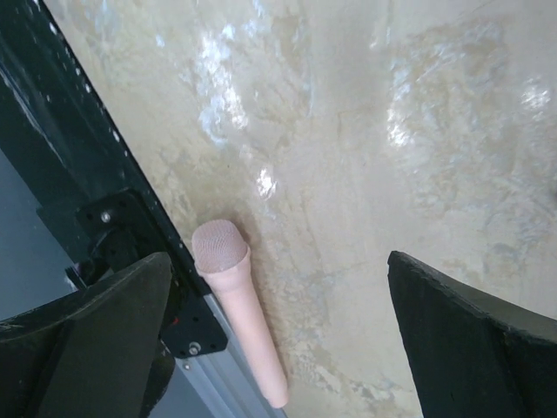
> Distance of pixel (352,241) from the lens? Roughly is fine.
13 inches.
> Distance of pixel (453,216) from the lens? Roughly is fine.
12 inches.
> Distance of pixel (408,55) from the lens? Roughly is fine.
10 inches.
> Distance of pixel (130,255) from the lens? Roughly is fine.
14 inches.
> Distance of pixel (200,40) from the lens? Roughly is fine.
11 inches.
